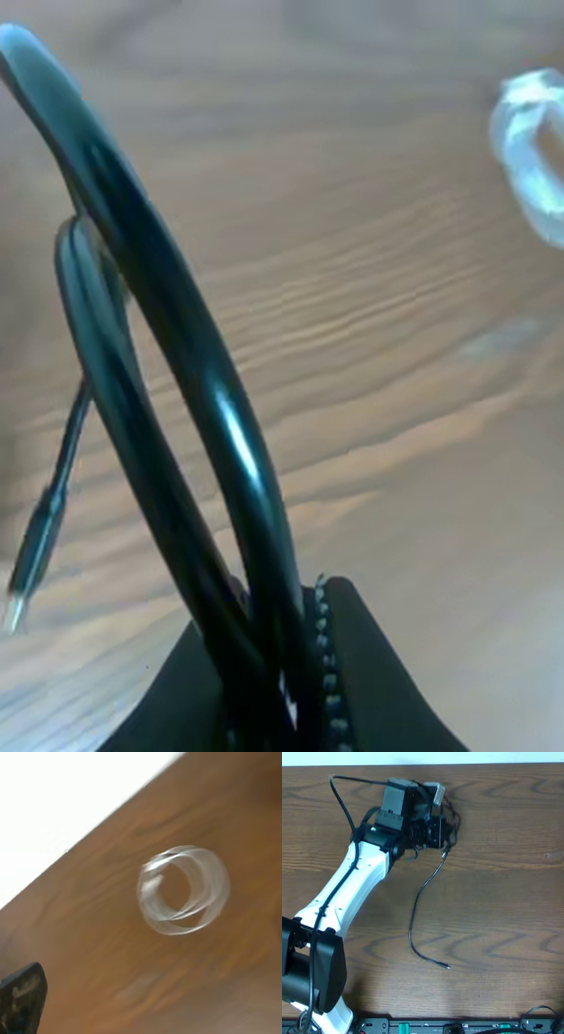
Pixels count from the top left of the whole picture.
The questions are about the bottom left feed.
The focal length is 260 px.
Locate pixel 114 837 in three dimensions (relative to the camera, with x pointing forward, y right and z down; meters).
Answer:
(0.478, -0.047, -0.102)

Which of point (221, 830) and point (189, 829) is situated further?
point (189, 829)

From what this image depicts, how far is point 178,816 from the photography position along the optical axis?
41.0 centimetres

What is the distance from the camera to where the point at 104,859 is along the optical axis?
48.2 cm

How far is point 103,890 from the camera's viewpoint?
0.470 m

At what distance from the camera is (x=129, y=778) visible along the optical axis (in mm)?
447

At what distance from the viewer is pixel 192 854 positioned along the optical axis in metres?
0.385

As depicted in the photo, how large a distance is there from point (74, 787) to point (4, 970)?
16.70 inches

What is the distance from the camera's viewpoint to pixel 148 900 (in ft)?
1.357

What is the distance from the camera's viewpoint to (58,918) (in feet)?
1.713

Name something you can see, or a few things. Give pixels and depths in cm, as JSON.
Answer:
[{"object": "white coil", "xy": [182, 891], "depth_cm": 38.4}]

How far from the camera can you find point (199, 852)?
38.0 cm

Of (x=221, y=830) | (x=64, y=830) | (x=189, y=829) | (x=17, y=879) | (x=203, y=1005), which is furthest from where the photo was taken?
(x=17, y=879)

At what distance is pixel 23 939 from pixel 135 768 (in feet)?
1.374

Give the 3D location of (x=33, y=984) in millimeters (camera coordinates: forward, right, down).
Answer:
(91, -37, 32)

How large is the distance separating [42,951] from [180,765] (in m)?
0.438

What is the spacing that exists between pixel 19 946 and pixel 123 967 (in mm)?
279

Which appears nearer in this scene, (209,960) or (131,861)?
(209,960)
